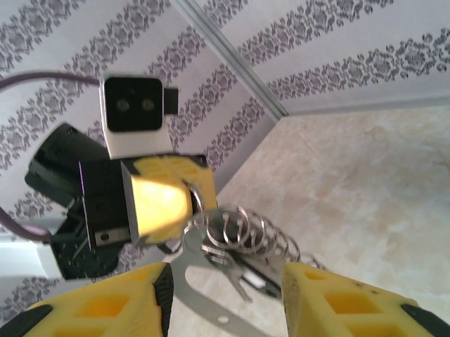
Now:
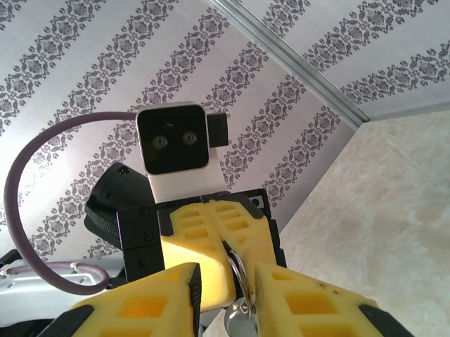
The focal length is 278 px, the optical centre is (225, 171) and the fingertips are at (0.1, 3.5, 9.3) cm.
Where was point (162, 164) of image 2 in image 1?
[122, 124]
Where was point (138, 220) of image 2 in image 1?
[99, 171]
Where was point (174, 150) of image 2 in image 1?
[133, 113]
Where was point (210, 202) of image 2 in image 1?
[165, 157]
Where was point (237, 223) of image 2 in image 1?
[189, 170]
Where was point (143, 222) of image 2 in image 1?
[103, 173]
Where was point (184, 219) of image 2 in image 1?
[146, 167]
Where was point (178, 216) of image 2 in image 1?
[140, 165]
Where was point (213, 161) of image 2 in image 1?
[164, 128]
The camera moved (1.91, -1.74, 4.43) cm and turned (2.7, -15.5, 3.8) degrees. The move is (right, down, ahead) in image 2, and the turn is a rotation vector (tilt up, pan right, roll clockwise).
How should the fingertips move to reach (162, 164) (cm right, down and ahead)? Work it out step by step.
Match in image 1: (122, 124)
Lens distortion: small
Without the rotation = (122, 124) rotated by (-2.7, 15.5, -3.8) degrees = (200, 144)
Shift in x = 200 - 162 = 38 px
Pixels from centre = 200 - 225 = -25 px
Depth = (focal length * move right - pixels from centre * move ahead) / shift = (278 * 1.91 - (-25) * 4.43) / 38 = (530.98 - (-110.75)) / 38 = 641.73 / 38 = 16.9 cm
Right of the camera = (x - centre x) * depth / focal length = (162 - 225) * 16.9 / 278 = -3.8 cm
Down from the camera = (y - centre y) * depth / focal length = (164 - 171) * 16.9 / 278 = -0.4 cm
Offset = (right, down, depth) - fingertips = (-3.8, -0.4, 16.9) - (0.1, 3.5, 9.3) = (-3.9, -3.9, 7.6) cm
If I closed now, would that point be between the fingertips? no
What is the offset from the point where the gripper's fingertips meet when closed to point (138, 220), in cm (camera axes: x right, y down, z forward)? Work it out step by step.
Match in image 1: (99, 171)
Lens distortion: small
Without the rotation = (99, 171) rotated by (-2.7, 15.5, -3.8) degrees = (182, 189)
Shift in x = 182 - 138 = 44 px
Pixels from centre = 182 - 225 = -43 px
Depth = (focal length * move right - pixels from centre * move ahead) / shift = (278 * 1.91 - (-43) * 4.43) / 44 = (530.98 - (-190.49)) / 44 = 721.47 / 44 = 16.4 cm
Right of the camera = (x - centre x) * depth / focal length = (138 - 225) * 16.4 / 278 = -5.1 cm
Down from the camera = (y - centre y) * depth / focal length = (220 - 171) * 16.4 / 278 = 2.9 cm
Offset = (right, down, depth) - fingertips = (-5.1, 2.9, 16.4) - (0.1, 3.5, 9.3) = (-5.2, -0.6, 7.1) cm
If I closed now, would that point be between the fingertips? no
